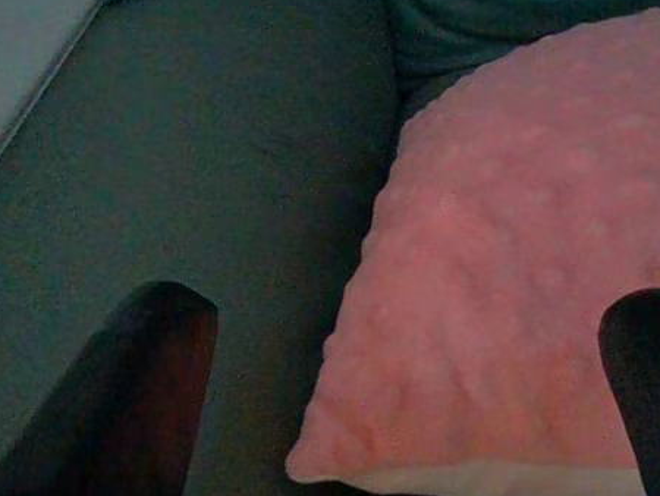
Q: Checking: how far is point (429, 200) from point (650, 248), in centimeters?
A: 8
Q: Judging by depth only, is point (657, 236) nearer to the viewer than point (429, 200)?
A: yes
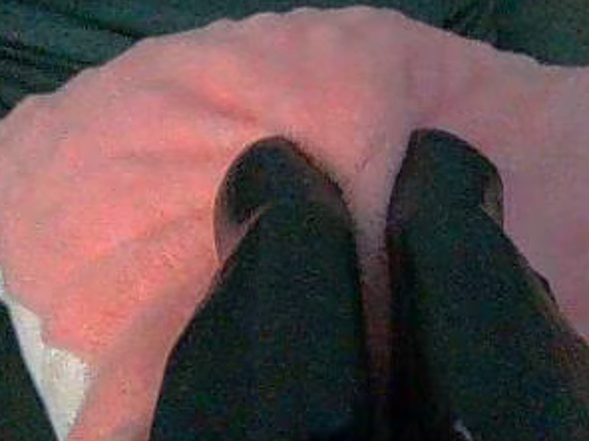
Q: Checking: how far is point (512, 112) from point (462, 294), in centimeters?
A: 9
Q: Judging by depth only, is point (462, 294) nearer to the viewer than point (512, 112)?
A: yes
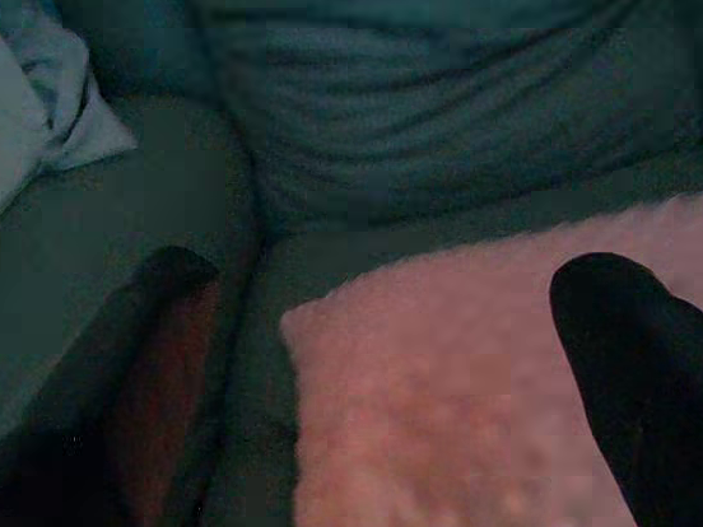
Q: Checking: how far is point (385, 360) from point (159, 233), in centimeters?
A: 20
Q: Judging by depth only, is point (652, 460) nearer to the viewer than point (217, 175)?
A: yes
